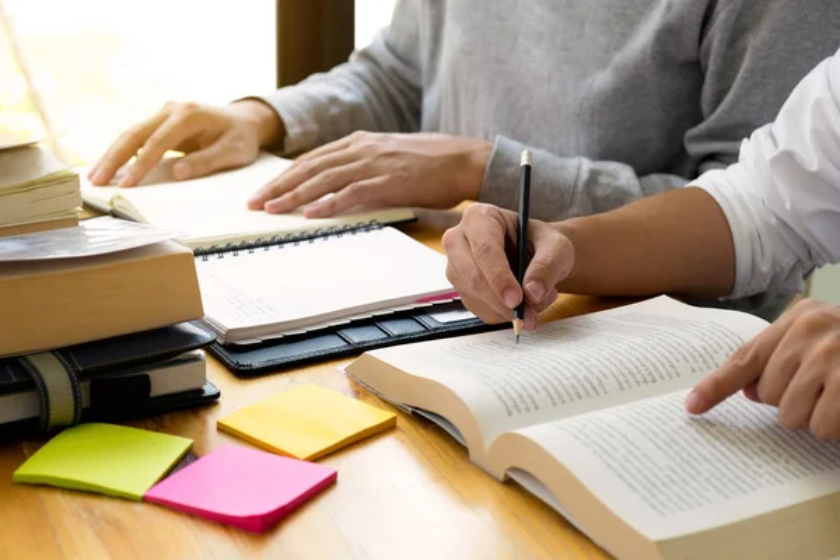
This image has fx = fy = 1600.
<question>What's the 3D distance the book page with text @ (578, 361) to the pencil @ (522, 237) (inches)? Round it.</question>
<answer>5 inches.</answer>
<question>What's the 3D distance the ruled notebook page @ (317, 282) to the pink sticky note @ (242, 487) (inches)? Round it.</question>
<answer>11 inches.</answer>
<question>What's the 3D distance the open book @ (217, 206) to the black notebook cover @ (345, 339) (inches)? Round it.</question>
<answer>13 inches.</answer>
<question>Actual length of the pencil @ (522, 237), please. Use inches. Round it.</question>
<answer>5 inches.</answer>
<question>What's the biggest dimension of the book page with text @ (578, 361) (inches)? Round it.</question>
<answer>10 inches.</answer>
